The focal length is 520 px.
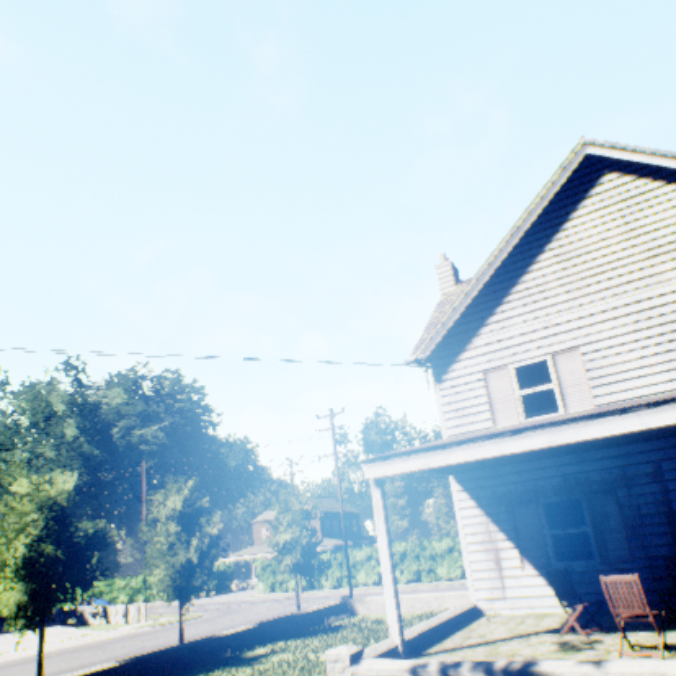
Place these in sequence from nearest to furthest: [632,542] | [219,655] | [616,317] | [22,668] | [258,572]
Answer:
[632,542], [616,317], [219,655], [22,668], [258,572]

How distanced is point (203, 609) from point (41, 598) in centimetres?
2603

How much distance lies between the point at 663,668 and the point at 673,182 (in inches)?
456

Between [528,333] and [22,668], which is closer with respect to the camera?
[528,333]

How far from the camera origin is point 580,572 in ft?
38.0

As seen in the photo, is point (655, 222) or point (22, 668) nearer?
point (655, 222)

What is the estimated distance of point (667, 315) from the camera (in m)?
12.4

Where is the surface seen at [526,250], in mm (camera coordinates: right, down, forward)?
(5083, -2252, 14556)

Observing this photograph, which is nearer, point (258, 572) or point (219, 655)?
point (219, 655)

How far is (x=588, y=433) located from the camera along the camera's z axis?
25.8 ft

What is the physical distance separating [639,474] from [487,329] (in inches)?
202

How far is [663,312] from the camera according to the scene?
12420 mm

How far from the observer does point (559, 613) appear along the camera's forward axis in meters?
11.3

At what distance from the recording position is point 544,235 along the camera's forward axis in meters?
14.4

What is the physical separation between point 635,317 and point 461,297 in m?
4.21

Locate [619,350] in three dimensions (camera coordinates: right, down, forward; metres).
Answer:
(6.72, 0.38, 12.64)

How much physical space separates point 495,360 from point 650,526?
5.27m

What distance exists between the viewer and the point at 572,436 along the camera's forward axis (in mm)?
7948

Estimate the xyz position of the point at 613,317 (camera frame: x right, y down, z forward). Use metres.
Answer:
(6.68, -0.41, 12.94)

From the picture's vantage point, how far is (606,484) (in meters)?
11.9

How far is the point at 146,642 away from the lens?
2435cm

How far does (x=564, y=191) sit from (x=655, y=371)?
5364 millimetres

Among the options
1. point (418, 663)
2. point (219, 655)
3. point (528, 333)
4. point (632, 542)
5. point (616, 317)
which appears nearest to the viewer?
point (418, 663)
